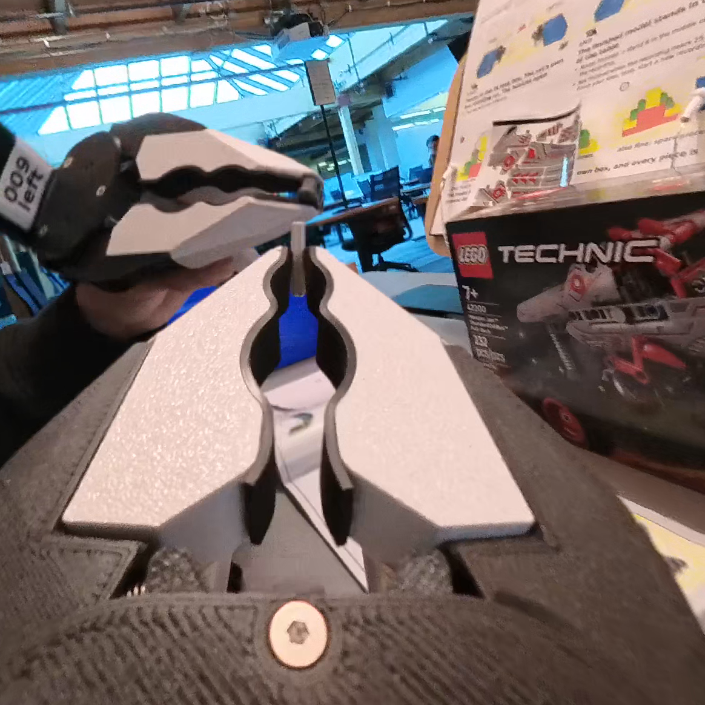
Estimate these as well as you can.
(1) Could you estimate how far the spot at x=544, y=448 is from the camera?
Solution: 8.0 cm.
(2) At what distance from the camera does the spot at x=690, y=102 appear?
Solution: 31.7 cm.
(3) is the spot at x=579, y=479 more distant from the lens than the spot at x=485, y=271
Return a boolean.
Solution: False
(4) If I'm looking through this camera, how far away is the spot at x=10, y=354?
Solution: 31.0 cm.
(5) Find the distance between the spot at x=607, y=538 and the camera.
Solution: 7.0 cm.
